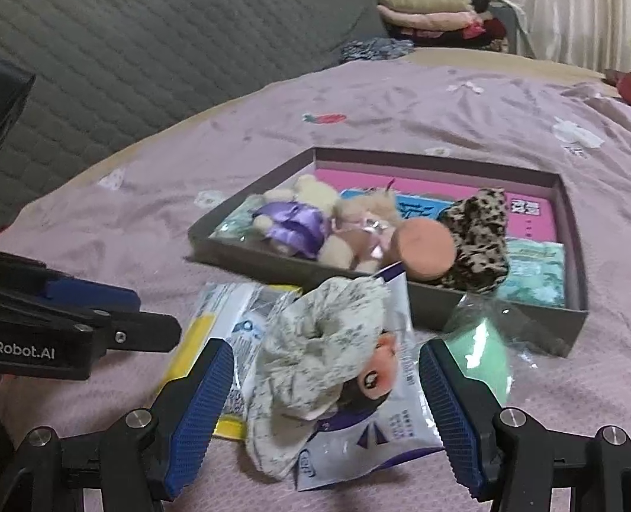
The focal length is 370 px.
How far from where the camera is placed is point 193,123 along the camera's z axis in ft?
2.313

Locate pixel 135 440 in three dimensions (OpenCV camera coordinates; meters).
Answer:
(-0.041, 0.042, 0.068)

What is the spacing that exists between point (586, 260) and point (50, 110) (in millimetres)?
816

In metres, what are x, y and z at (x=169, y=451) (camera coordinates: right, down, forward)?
(-0.033, 0.044, 0.070)

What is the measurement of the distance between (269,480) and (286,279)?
13.9 centimetres

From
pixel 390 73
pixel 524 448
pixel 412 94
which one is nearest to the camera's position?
pixel 524 448

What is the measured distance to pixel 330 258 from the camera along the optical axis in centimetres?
24.2

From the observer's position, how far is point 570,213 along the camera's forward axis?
257mm

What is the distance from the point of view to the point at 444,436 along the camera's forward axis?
0.283ft

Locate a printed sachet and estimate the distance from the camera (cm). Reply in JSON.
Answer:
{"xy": [383, 431], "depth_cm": 14.4}

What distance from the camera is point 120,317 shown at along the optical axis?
5.69 inches

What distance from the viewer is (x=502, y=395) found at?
0.148 m

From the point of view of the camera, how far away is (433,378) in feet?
0.333

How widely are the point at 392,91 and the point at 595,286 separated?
602mm

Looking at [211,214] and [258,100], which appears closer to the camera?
[211,214]

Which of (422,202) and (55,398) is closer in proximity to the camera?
(55,398)

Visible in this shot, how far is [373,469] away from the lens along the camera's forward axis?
14.2 centimetres

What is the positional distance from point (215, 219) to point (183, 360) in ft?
0.510
